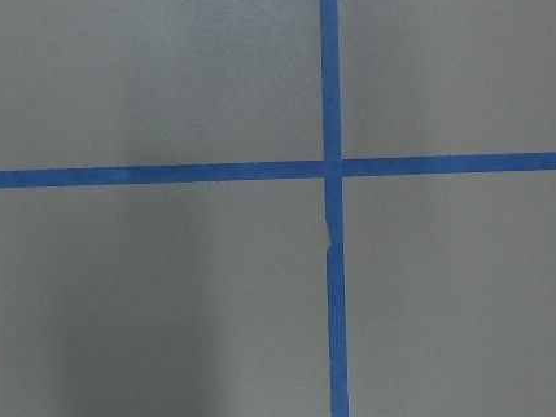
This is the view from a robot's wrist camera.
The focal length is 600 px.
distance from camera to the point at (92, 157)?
0.342 meters
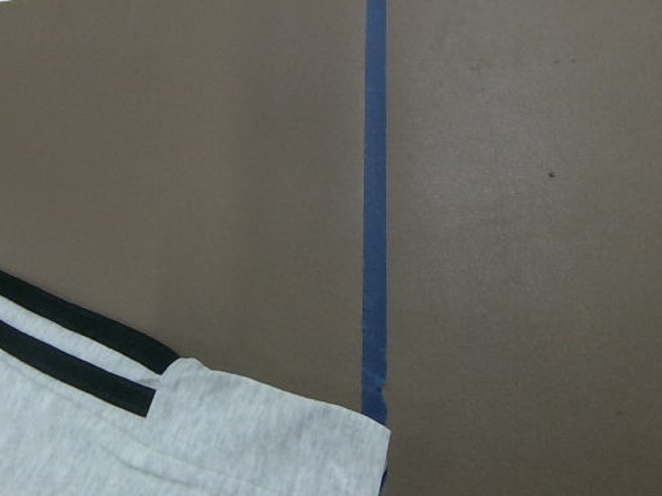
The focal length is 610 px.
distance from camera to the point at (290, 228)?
0.276 meters
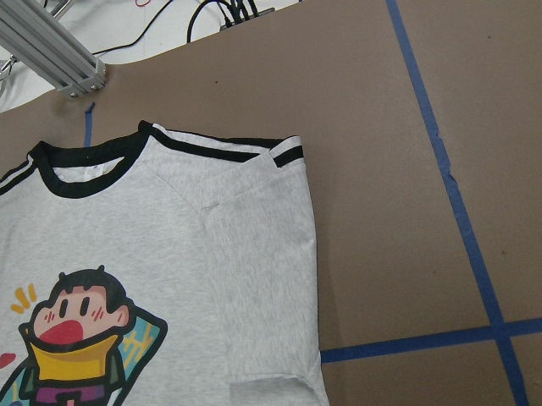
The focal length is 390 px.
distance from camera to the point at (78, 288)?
0.427 meters
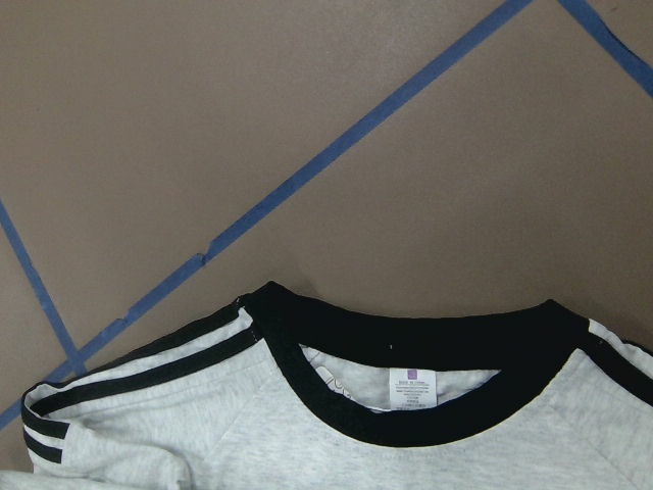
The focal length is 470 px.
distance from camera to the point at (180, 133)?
0.328 meters
